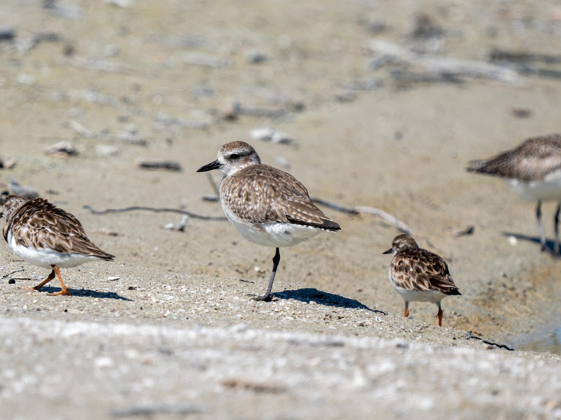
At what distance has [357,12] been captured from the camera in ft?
73.5

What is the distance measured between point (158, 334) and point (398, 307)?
454 cm

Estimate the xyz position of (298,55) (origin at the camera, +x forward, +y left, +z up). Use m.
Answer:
(19.21, -0.48, 3.99)

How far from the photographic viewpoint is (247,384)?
16.4ft

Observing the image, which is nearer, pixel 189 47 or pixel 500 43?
pixel 189 47

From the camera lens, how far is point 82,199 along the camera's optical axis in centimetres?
1109

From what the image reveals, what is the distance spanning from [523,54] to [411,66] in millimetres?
3867

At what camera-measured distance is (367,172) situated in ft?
46.2

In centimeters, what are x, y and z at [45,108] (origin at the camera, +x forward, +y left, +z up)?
(1444, 459, 199)

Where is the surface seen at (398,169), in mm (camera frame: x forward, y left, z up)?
(14432, -2294, 780)

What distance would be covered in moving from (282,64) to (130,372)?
560 inches

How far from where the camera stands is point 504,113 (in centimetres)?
1770

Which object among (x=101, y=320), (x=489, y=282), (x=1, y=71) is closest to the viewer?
(x=101, y=320)

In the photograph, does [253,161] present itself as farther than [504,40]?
No

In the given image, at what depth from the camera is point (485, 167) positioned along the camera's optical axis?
13596mm

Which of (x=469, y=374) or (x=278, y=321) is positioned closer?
(x=469, y=374)

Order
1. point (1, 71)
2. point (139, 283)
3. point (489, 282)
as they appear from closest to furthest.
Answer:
1. point (139, 283)
2. point (489, 282)
3. point (1, 71)

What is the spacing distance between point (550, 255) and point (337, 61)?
883 cm

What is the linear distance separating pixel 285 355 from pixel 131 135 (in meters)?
8.99

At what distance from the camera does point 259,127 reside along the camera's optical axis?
15.3 meters

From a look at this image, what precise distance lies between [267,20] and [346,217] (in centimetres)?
1036

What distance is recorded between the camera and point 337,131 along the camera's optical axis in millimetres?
15803

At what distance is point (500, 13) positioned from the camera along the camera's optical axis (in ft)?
80.1
